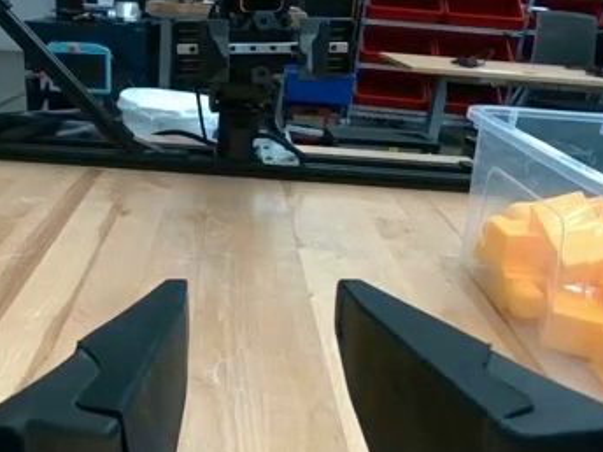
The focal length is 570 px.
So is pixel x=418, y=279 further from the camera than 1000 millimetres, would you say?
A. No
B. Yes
A.
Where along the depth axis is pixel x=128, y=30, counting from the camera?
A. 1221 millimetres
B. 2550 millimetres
B.
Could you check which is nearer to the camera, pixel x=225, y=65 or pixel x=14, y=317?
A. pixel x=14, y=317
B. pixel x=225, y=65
A.
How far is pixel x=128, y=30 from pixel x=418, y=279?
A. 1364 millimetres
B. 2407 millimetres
B.
